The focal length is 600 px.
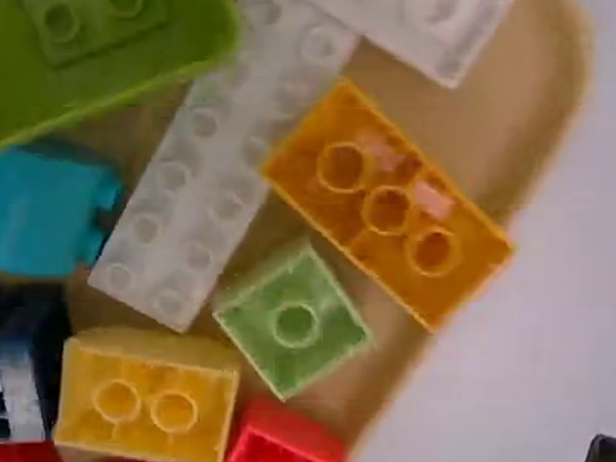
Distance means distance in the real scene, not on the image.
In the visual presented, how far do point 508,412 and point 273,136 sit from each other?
4.68 inches

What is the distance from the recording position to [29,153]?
141 millimetres

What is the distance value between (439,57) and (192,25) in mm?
64

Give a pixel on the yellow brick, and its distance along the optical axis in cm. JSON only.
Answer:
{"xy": [148, 398], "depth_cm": 16.3}

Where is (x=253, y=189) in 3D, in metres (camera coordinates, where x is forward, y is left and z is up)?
(0.162, 0.015, 0.011)

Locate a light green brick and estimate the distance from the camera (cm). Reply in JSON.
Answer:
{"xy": [293, 320], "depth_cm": 16.2}

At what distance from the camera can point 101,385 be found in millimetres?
160

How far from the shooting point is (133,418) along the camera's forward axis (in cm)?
16.3

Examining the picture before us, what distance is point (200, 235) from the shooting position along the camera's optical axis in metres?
0.16

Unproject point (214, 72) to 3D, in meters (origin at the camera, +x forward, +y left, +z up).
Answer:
(0.156, 0.025, 0.041)

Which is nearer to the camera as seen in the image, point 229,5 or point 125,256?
point 229,5

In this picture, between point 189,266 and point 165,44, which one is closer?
point 165,44

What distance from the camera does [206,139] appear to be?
0.16 metres

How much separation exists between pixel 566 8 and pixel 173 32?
10.2 cm

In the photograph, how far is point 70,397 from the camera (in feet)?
0.53

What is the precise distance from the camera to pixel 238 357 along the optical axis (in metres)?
0.17

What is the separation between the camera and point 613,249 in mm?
184

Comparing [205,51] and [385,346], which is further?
[385,346]

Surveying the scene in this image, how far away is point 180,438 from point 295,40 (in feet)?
0.37

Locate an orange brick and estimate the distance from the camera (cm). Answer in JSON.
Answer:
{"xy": [389, 208], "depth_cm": 15.6}
